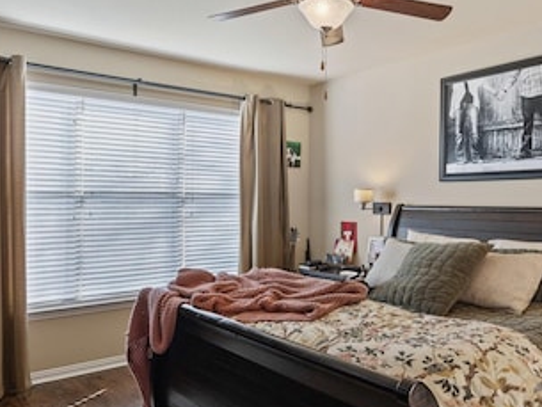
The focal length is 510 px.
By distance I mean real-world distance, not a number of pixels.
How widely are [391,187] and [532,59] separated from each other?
158 centimetres

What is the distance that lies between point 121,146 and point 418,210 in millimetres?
2522

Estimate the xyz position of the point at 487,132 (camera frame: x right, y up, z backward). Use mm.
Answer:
(1628, 531, -3629)

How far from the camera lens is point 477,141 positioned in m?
3.70

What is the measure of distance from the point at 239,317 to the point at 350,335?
1.87 feet

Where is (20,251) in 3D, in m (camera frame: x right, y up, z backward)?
(-1.74, -0.34, -3.80)

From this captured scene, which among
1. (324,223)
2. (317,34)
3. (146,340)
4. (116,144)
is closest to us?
(146,340)

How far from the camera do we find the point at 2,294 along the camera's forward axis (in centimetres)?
371

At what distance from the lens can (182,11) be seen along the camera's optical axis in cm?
336

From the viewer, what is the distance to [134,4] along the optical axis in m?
3.29

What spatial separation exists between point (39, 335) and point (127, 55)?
7.54 feet

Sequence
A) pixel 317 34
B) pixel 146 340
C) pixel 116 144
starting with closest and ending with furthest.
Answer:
pixel 146 340 → pixel 317 34 → pixel 116 144

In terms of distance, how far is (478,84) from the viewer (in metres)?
3.69

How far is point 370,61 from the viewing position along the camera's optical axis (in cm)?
442

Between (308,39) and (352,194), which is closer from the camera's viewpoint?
(308,39)

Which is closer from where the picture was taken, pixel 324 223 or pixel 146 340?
pixel 146 340

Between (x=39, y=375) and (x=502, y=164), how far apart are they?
3.79 m

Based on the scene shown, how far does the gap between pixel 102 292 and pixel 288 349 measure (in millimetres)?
2762

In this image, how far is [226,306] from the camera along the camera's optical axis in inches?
98.1

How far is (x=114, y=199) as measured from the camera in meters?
4.38

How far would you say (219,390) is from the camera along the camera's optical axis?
2.46 meters

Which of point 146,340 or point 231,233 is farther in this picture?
point 231,233

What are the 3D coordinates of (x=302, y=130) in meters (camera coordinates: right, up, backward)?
(0.36, 0.77, -5.38)
